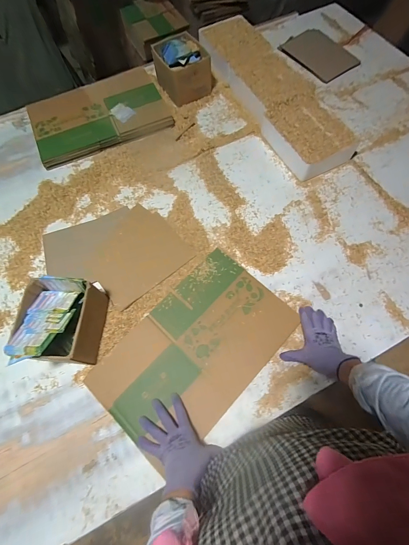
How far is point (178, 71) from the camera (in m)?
0.847
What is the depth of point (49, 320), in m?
0.526
